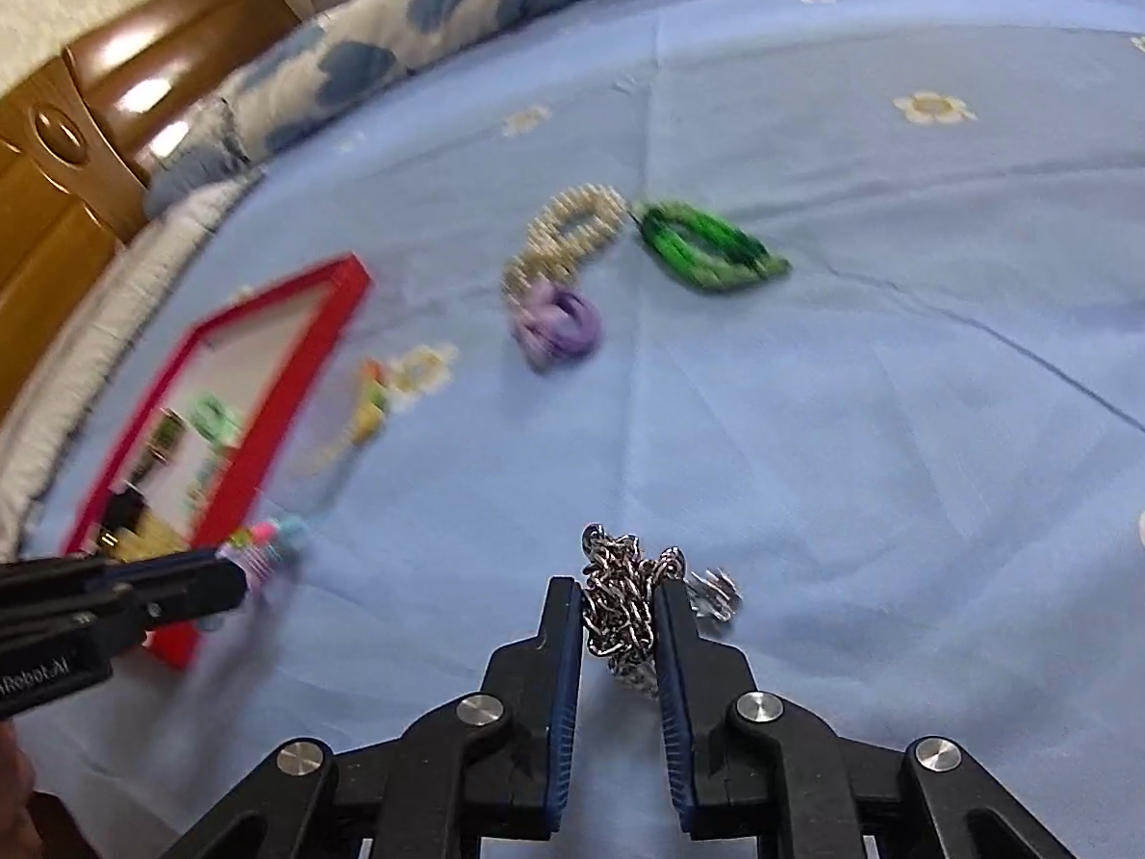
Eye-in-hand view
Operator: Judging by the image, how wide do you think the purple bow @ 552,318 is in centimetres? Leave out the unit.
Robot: 3.6
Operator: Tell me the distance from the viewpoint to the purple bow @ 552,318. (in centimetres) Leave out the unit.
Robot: 24.7
